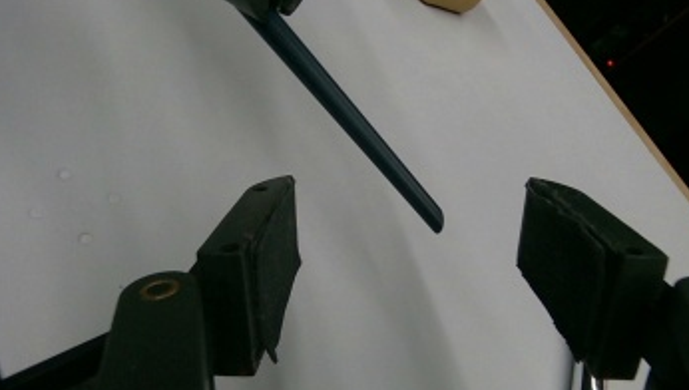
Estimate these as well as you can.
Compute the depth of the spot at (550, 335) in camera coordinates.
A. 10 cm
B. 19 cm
B.
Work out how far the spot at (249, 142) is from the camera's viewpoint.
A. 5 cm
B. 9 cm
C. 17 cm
C.
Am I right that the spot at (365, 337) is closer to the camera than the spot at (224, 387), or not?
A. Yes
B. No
B.
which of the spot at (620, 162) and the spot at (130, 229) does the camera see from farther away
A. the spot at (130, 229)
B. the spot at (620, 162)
B.
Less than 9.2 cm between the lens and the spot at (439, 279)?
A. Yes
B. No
B.
